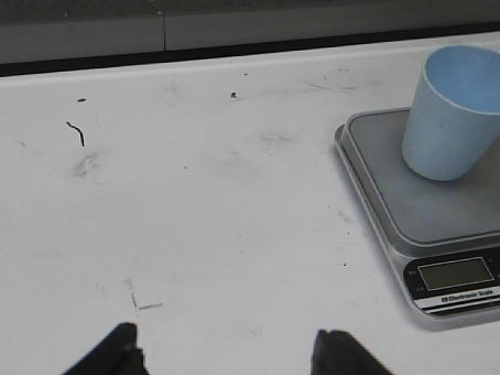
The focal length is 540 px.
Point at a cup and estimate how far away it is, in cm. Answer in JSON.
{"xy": [473, 88], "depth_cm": 41.2}
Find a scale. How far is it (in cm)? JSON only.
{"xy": [477, 254], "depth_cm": 41.7}
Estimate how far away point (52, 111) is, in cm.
50.3
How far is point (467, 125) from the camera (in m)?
0.38
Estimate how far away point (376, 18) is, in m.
0.59
